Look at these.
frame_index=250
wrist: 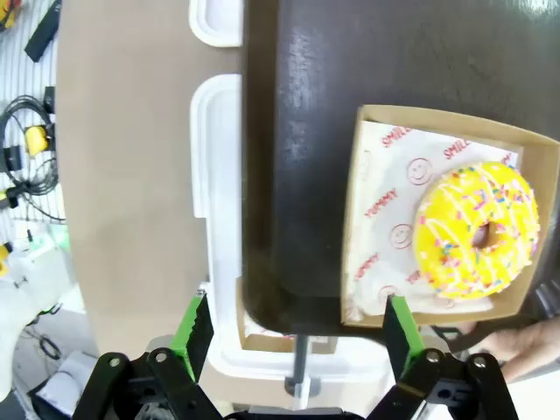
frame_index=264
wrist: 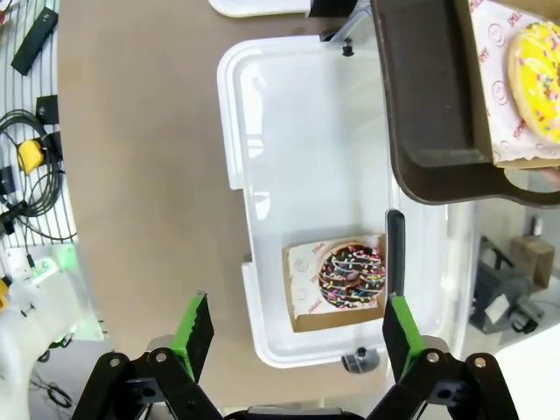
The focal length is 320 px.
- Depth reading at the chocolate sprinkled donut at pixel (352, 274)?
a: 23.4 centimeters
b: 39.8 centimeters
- b
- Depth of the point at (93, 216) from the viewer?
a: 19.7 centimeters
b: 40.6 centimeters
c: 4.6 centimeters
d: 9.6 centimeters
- b
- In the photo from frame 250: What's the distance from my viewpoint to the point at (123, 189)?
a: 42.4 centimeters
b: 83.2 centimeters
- a
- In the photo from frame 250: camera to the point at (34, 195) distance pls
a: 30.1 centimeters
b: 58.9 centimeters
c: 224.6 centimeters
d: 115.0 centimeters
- b
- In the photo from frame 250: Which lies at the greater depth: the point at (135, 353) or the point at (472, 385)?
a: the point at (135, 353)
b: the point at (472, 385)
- a
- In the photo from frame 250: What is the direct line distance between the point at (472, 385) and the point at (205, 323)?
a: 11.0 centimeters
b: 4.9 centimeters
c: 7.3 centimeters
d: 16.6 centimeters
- a
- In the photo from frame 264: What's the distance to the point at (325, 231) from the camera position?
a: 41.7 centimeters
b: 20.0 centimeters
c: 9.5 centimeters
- a
